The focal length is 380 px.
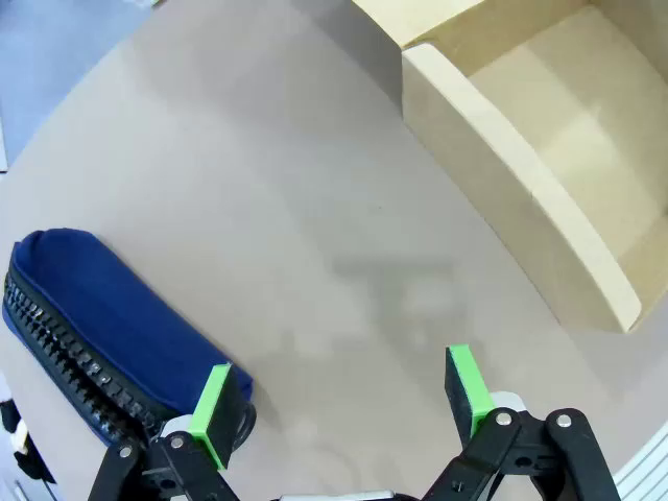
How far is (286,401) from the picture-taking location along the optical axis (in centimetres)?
25.1

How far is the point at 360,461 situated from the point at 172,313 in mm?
172

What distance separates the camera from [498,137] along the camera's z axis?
16.5 centimetres

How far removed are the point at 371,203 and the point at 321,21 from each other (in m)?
0.168

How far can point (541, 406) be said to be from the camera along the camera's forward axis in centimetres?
22.3

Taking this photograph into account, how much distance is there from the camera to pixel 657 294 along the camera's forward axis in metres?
0.144

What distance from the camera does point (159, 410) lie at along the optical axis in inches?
6.84

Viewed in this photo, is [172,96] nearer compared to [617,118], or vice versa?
[617,118]

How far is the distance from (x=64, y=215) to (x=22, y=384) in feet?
0.641

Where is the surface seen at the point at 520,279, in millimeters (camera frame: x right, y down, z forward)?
(124, 15, 235)

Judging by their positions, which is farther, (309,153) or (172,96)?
(172,96)

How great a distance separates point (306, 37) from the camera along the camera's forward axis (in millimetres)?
280

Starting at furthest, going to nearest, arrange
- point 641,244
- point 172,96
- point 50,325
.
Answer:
point 172,96, point 641,244, point 50,325

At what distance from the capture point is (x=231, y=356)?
0.260 metres

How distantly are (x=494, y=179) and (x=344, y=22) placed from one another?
0.639 ft

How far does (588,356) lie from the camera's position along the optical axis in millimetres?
221

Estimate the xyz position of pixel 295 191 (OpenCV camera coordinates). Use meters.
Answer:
(-0.028, -0.046, 0.266)

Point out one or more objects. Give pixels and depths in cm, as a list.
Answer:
- blue pouch (94,312): 21.7 cm
- tan table (313,187): 26.4 cm
